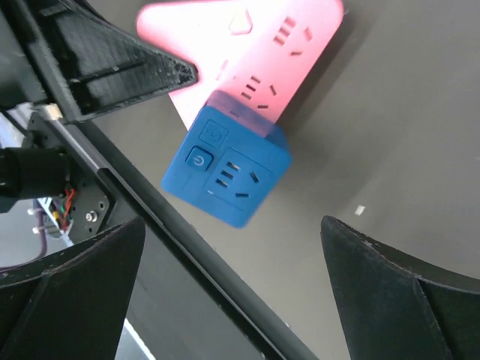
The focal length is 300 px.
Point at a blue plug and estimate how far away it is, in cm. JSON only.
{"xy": [232, 157], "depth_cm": 15.6}
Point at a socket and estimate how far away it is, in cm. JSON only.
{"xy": [253, 49], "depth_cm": 19.0}
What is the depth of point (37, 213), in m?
0.429
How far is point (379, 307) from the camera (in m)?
0.090
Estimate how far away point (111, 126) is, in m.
0.341
